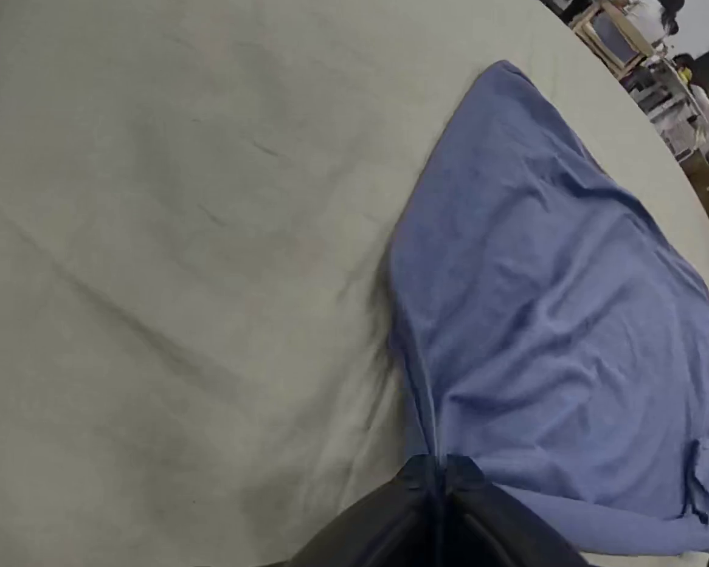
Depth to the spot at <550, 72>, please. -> 43.4 centimetres, roughly.
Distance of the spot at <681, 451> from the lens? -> It's roughly 23.5 centimetres from the lens.
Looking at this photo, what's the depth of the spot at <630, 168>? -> The spot at <630, 168> sits about 44.8 centimetres away.
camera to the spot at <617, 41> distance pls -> 158.7 centimetres from the camera.
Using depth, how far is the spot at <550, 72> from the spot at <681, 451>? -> Somewhere around 59.0 centimetres.
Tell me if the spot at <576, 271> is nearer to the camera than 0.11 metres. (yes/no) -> No.
